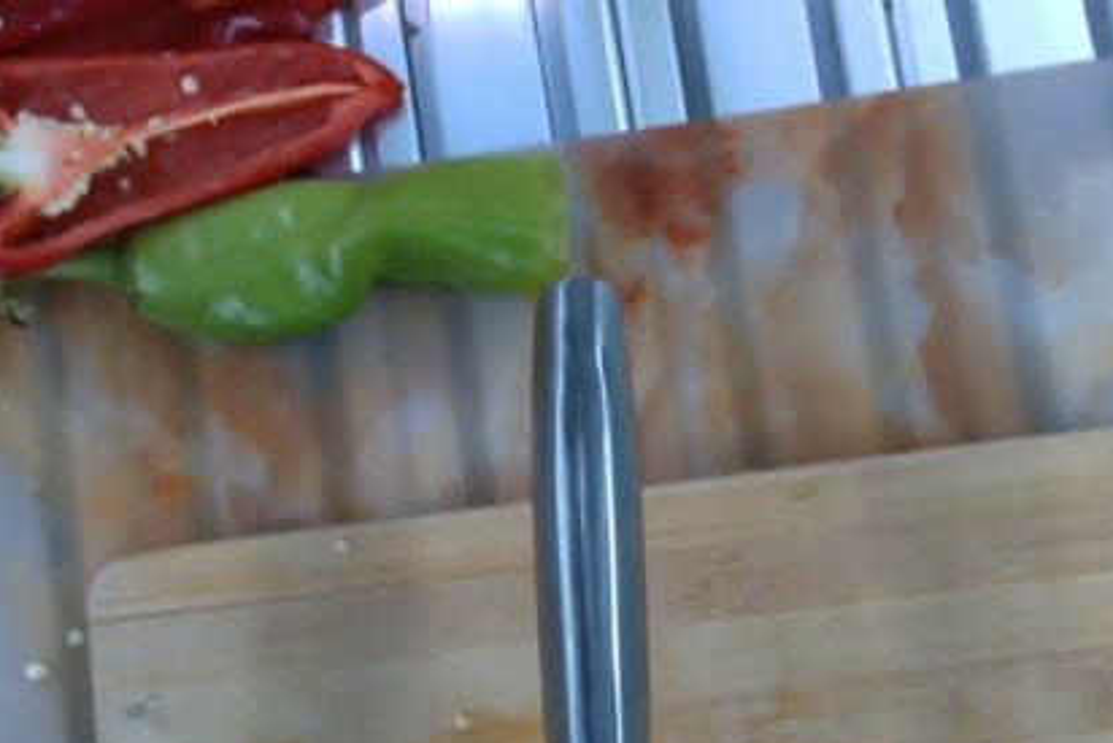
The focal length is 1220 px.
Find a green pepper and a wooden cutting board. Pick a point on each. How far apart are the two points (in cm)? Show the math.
Green pepper: at (257, 268), depth ≈ 33.2 cm
Wooden cutting board: at (1019, 663), depth ≈ 32.0 cm
Gap across the image ≈ 22.9 cm
Depth gap = 33.2 - 32.0 = 1.2 cm
Distance = sqrt(gap across the image^2 + depth gap^2) = sqrt(22.9^2 + 1.2^2) = 22.9 cm
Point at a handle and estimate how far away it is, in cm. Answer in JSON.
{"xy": [592, 636], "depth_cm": 15.7}
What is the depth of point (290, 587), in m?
0.332
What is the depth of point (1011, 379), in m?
0.346
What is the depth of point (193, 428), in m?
0.356
